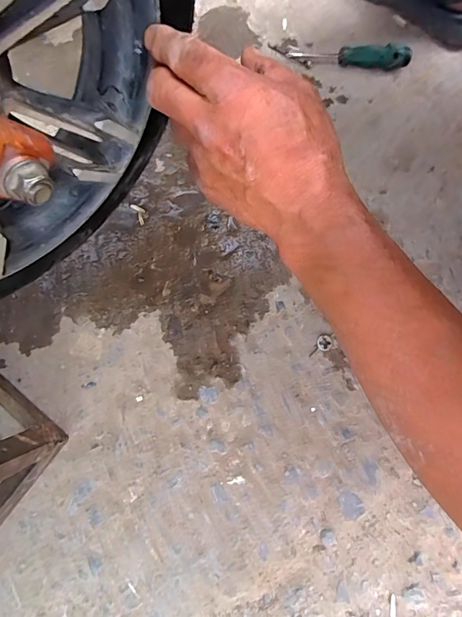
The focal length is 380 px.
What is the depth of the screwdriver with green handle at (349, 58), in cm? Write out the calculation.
Opposite edges: (270, 49), (411, 50)
Physical size ≈ 19.6 cm
Apparent size = sqrt((411 - 270)^2 + (50 - 49)^2) = 141 px
Distance from the camera = focal length * physical size / apparent size = 380 * 19.6 / 141 = 52.8 cm
